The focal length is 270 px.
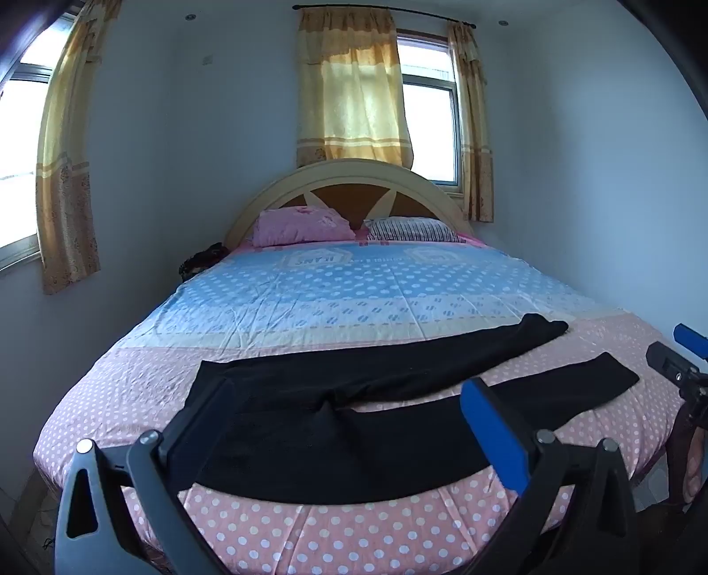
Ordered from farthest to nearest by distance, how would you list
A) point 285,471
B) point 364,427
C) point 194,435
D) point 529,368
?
point 529,368 → point 364,427 → point 285,471 → point 194,435

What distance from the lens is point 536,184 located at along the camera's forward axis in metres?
1.730

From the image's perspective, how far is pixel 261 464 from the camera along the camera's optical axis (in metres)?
0.276

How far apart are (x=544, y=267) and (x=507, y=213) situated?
56.8 cm

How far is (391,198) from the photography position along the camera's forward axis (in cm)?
186.9

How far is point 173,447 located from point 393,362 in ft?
1.475

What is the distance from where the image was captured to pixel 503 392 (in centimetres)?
36.0

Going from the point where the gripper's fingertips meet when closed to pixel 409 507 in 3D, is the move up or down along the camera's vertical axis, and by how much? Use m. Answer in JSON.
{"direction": "down", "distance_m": 0.188}

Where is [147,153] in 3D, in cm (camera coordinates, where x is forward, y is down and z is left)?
(133.5, -107.4, 143.8)

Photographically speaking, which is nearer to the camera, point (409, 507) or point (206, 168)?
point (409, 507)

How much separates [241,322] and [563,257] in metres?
2.174

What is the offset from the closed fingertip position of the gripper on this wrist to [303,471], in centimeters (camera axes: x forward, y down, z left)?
(13.9, 16.5, 4.9)

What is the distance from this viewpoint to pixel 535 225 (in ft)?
6.068

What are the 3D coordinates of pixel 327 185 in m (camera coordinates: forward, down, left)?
(1.817, -0.835, 0.133)

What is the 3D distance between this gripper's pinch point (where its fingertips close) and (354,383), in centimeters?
30.4

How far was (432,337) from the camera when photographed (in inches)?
22.23

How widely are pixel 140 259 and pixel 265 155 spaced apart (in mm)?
1177

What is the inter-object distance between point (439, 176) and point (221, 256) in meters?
1.814

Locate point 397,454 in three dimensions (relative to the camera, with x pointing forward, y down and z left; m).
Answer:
(0.292, 0.190, -0.064)

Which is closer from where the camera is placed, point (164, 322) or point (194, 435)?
point (194, 435)

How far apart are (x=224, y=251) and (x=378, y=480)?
1.952 metres

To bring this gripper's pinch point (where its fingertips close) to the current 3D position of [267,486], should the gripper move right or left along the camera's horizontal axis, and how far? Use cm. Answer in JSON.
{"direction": "left", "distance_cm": 8.9}

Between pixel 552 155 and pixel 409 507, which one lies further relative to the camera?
pixel 552 155

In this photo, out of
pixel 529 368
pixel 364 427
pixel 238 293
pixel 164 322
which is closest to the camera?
pixel 364 427

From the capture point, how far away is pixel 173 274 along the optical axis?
1.862 metres

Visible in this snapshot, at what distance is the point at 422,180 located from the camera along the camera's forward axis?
1820mm

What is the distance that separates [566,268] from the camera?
60.39 inches
